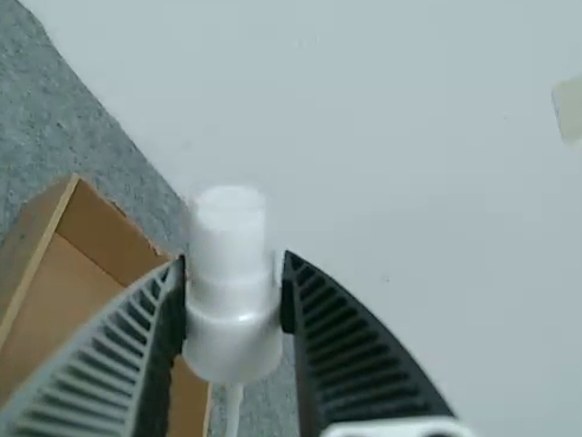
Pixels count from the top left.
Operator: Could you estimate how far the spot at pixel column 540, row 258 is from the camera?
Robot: 23.2 inches.
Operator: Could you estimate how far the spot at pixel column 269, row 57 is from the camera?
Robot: 19.1 inches.
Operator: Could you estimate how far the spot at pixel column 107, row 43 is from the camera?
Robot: 19.1 inches.
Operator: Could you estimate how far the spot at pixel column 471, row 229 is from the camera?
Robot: 22.8 inches.
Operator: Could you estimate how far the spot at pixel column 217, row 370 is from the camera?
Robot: 5.1 inches.
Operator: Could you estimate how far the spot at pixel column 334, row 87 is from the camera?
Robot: 19.3 inches.
